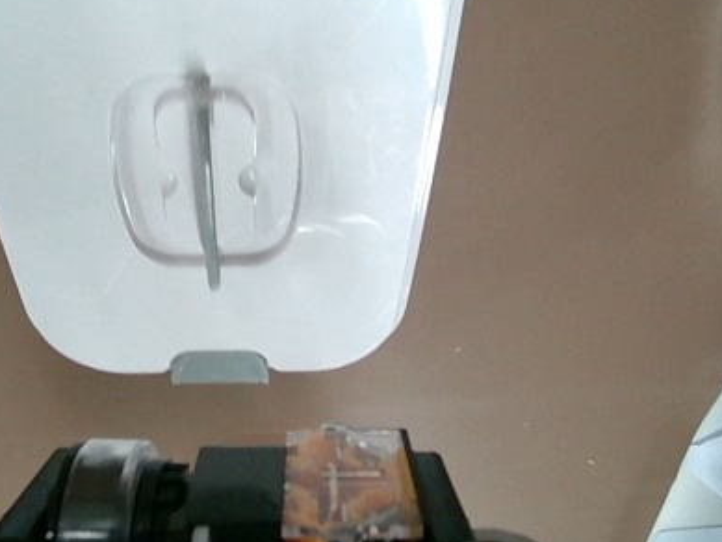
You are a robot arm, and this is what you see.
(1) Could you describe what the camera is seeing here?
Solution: A glossy white lid-like object with a grey handle in a recessed area and a grey tab on its edge fills the upper left, over a plain brown surface. Along the bottom are dark gripper parts, one covered with a clear and orange-brown piece. A bit of something pale with thin dark lines shows at the lower right edge.
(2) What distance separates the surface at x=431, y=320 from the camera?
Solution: 69.6 cm
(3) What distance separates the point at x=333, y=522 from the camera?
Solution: 12.3 cm
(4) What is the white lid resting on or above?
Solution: a plain brown surface
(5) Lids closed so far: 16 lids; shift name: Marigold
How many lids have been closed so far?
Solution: 16 lids
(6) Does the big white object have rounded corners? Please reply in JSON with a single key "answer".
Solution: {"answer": "yes"}
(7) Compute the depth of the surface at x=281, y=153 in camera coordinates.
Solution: 36.5 cm
